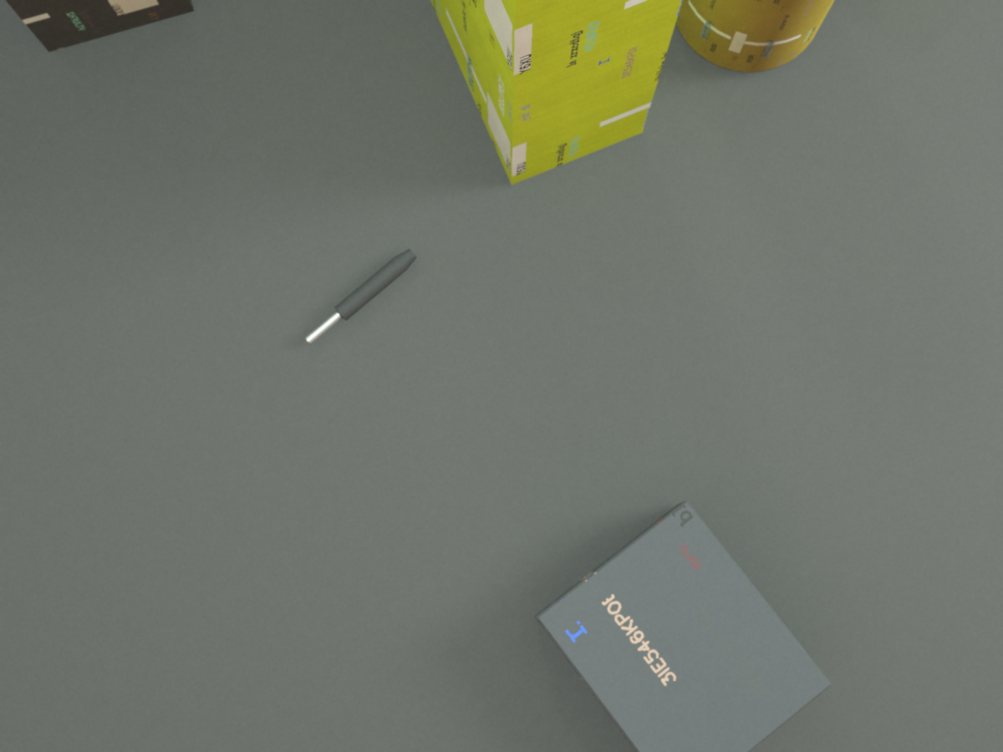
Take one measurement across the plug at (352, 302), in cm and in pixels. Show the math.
Real span ≈ 5.8 cm
Edge pixels: (306, 342), (413, 252)
Apparent span = √((413 − 306)² + (342 − 252)²) = 140 px
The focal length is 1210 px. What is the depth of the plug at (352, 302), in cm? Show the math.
Distance = focal length × real span ÷ apparent span = 1210 × 5.8 ÷ 140 = 50.1 cm
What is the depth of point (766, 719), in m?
0.45
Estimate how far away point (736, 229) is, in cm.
51.4
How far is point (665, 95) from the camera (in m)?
0.53
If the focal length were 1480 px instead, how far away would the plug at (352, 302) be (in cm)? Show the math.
Distance = focal length × real span ÷ apparent span = 1480 × 5.8 ÷ 140 = 61.3 cm
